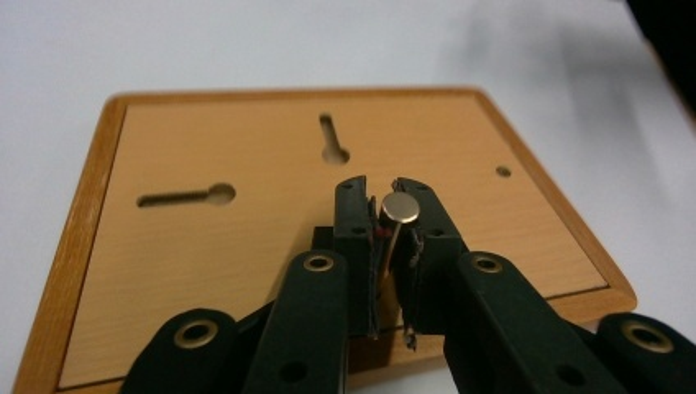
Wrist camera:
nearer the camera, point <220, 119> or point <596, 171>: Point <220, 119>
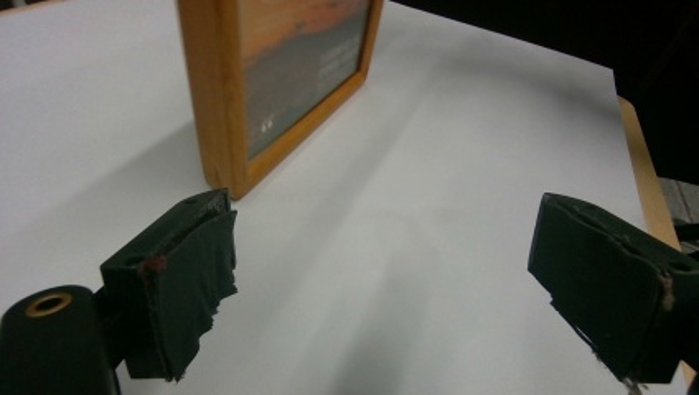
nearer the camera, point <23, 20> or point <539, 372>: Point <539, 372>
